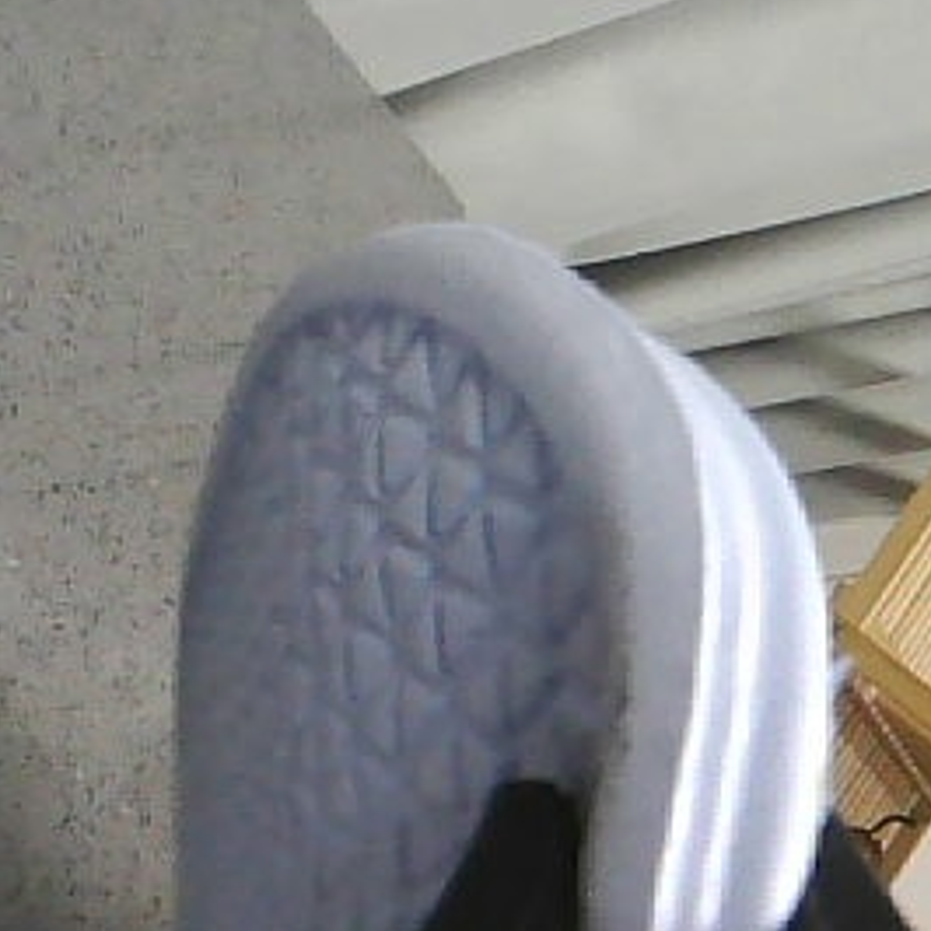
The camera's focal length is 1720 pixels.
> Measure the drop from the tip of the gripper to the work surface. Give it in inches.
About 8.9 inches.
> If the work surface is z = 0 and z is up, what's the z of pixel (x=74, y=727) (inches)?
About 0.0 inches.
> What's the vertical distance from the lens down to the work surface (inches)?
About 10.1 inches.
